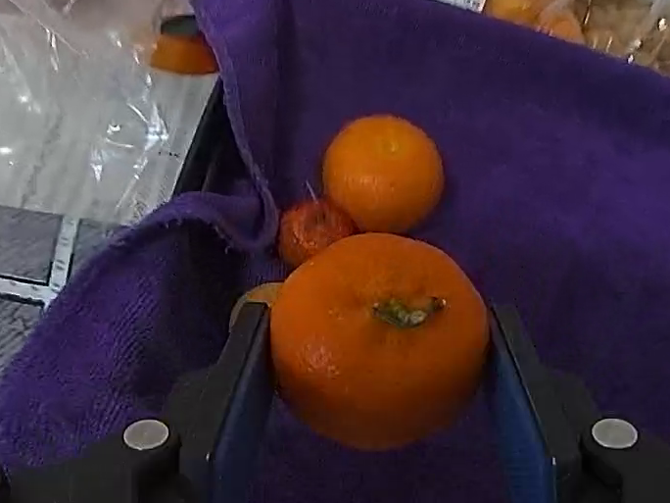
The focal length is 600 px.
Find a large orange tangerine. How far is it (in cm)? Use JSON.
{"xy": [379, 336], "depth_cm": 9.5}
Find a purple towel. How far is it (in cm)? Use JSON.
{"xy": [585, 192], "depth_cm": 24.0}
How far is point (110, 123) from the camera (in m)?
0.175
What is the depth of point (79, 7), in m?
0.188
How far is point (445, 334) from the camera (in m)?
0.096
